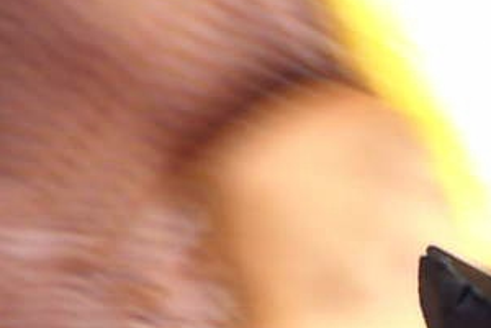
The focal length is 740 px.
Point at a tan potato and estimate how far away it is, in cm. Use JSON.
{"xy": [324, 197], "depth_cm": 20.7}
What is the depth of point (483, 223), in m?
0.21
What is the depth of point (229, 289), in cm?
21.0
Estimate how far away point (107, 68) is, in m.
0.20
